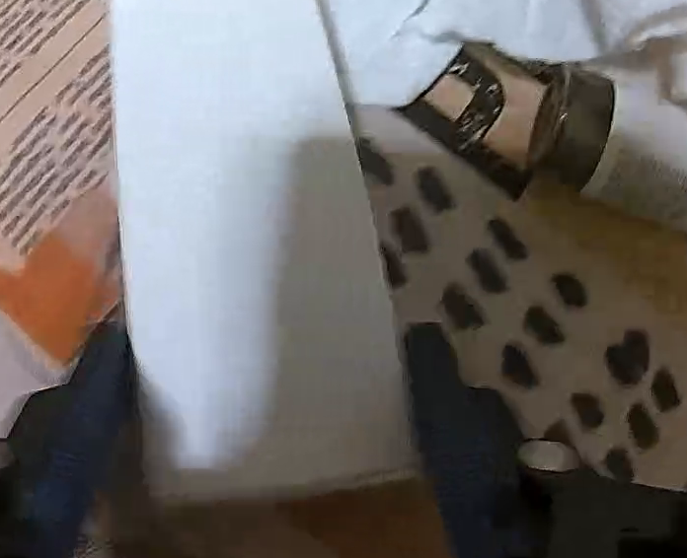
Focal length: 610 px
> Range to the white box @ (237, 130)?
12.6 centimeters
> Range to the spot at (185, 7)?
13.4 centimeters
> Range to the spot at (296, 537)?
11.9 centimeters
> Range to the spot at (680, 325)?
13.2 centimeters
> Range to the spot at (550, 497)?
7.5 centimeters
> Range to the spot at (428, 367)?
10.5 centimeters
